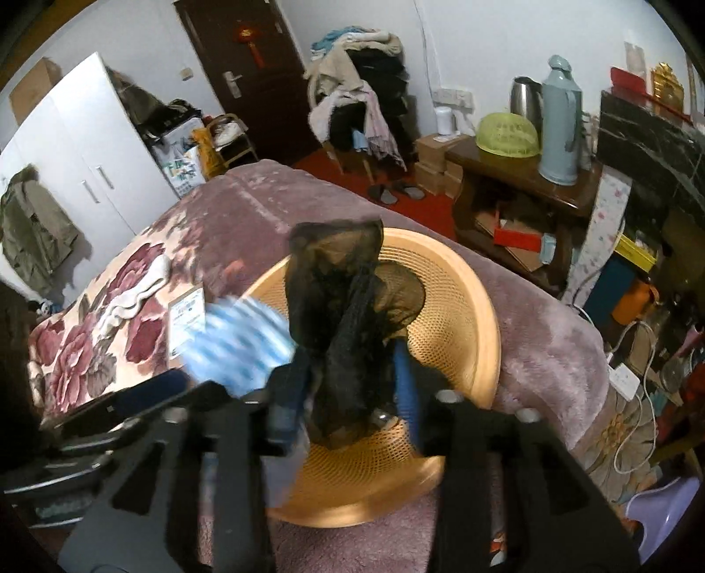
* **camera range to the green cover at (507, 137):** 27.7 in.
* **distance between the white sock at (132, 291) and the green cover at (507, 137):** 49.6 in.
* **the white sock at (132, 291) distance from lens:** 23.4 in.
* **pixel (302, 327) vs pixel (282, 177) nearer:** Pixel (302, 327).
